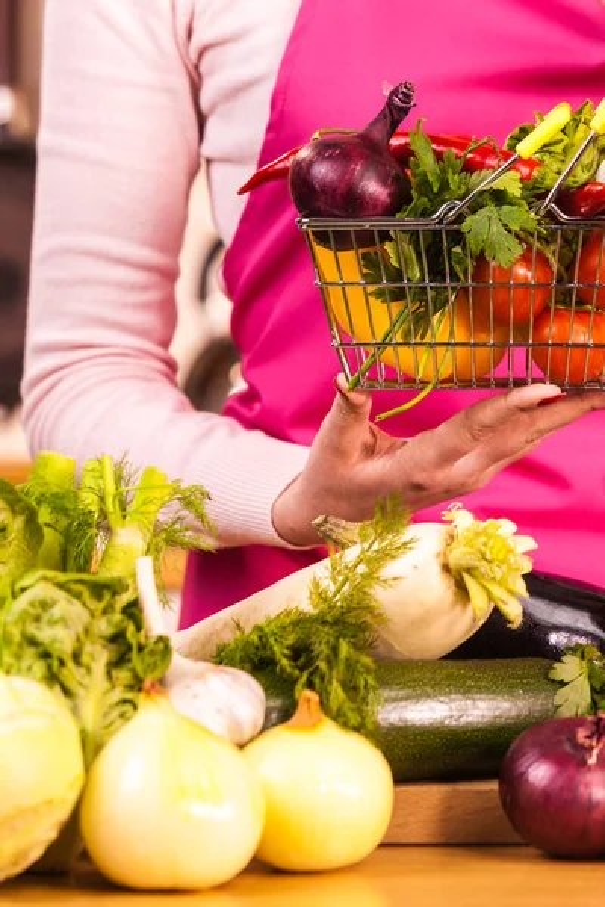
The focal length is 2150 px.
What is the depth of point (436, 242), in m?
1.059
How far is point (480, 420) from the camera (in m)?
1.220
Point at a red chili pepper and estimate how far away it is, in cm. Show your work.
Pixel: (404, 154)
Edge pixels: (241, 188), (537, 160)
Apparent span = √((537 - 241)² + (188 - 160)²) = 297 px
True span ≈ 14.8 cm
Depth = focal length · true span / apparent span = 2150 · 14.8 / 297 = 107.1 cm
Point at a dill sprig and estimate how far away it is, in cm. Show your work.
Pixel: (333, 628)
Edge pixels: (294, 694), (400, 501)
Apparent span = √((400 - 294)² + (694 - 501)²) = 220 px
True span ≈ 10.7 cm
Depth = focal length · true span / apparent span = 2150 · 10.7 / 220 = 104.6 cm
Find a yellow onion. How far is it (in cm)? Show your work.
Pixel: (170, 803)
Edge pixels: (141, 696), (203, 888)
Apparent span = √((203 - 141)² + (888 - 696)²) = 202 px
True span ≈ 8.5 cm
Depth = focal length · true span / apparent span = 2150 · 8.5 / 202 = 90.5 cm
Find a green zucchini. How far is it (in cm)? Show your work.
Pixel: (449, 712)
Edge pixels: (265, 724), (552, 706)
Apparent span = √((552 - 265)² + (724 - 706)²) = 288 px
True span ≈ 14.5 cm
Depth = focal length · true span / apparent span = 2150 · 14.5 / 288 = 108.2 cm
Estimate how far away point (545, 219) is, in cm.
104.9
